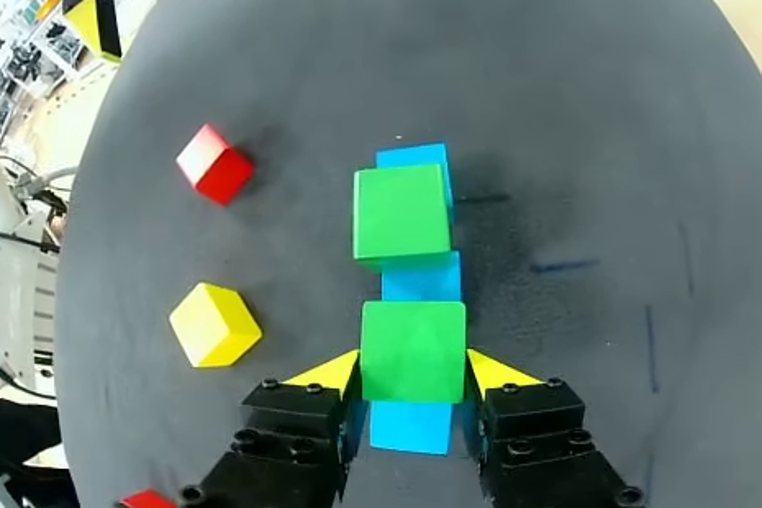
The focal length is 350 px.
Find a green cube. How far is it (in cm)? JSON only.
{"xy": [413, 344], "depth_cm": 8.5}
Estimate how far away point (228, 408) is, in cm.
14.6
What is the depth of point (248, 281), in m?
0.166
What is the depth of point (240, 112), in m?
0.200
